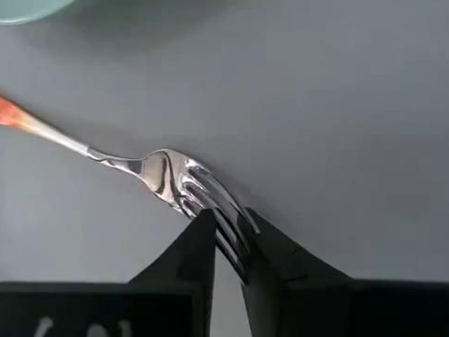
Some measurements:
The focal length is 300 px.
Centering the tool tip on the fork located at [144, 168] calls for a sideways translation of 3 cm to the left.
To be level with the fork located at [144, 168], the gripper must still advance 2 cm.
